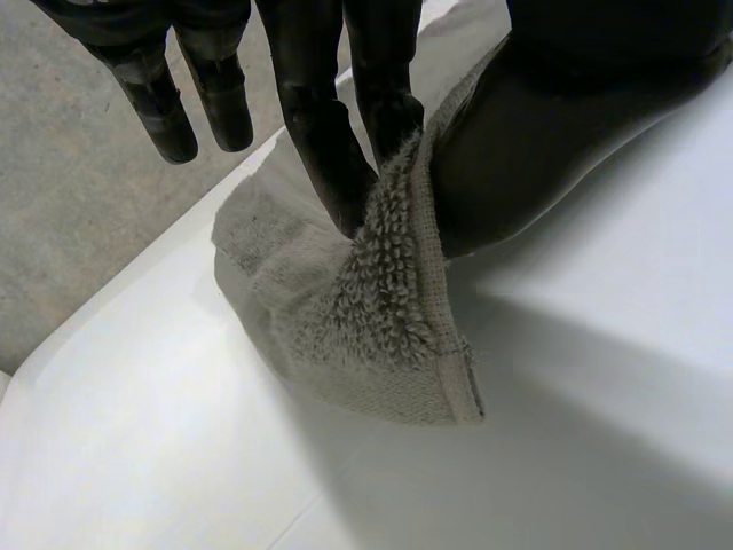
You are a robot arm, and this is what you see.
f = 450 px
Is the spot at (37, 201) or is the spot at (259, 73) the farther one from the camera?
The spot at (259, 73).
What is the distance between the camera and the spot at (159, 180) in millimeters?
About 589 mm.
How far off is the spot at (60, 325) from the spot at (159, 180) in millimeters?
About 227 mm.
